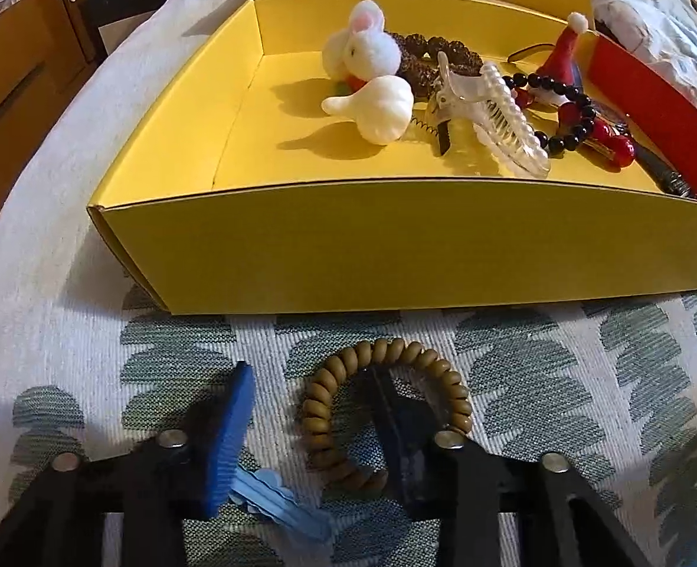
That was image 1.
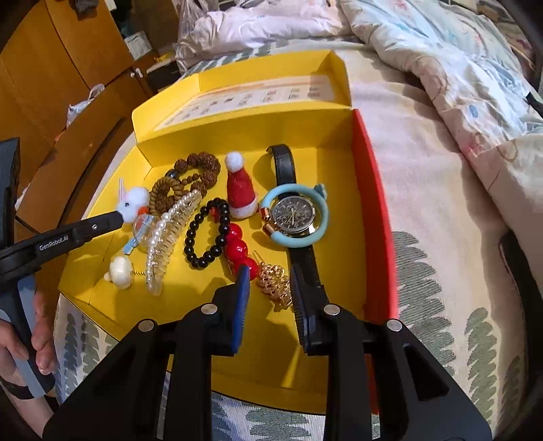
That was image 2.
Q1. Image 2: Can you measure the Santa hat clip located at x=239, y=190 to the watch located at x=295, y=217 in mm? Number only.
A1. 51

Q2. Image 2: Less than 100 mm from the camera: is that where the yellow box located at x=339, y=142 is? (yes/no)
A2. no

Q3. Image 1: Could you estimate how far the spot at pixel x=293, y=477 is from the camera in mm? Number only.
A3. 103

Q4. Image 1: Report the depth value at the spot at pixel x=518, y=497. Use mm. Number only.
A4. 66

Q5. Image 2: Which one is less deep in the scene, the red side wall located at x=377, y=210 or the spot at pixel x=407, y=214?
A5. red side wall located at x=377, y=210

